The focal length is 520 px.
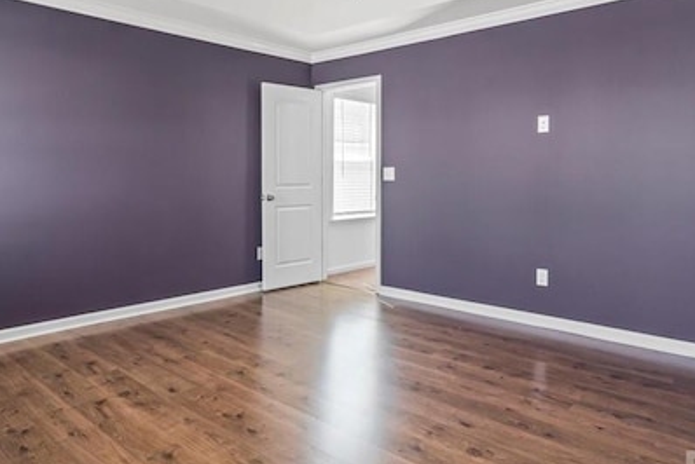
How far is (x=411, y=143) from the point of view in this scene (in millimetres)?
4912

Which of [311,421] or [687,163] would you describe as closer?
[311,421]

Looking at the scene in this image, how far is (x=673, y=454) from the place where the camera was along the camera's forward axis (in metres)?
2.43

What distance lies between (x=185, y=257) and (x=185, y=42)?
1958 mm

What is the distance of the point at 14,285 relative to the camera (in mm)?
3587

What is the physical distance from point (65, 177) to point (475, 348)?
10.7 ft

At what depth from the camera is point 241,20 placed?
4.23 metres

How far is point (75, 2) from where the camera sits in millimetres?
3662

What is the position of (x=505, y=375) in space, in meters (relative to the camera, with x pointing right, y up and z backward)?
(0.92, -0.84, -3.25)

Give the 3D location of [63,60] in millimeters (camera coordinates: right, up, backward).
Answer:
(-2172, 1314, -3667)

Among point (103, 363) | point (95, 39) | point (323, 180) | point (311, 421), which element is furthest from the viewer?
point (323, 180)

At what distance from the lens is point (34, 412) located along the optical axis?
2.57m

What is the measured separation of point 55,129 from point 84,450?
2.46 metres

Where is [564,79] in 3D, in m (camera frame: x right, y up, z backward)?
(1.65, 1.18, -3.98)

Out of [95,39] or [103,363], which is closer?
[103,363]

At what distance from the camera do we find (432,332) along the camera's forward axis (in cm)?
406

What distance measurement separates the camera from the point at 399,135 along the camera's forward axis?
4996 mm

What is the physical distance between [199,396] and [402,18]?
10.9ft

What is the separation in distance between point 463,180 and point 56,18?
3555 mm

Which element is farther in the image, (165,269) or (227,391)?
(165,269)

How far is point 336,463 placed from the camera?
2238 millimetres

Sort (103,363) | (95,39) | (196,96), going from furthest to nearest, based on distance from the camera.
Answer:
(196,96) > (95,39) > (103,363)

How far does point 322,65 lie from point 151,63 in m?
2.00
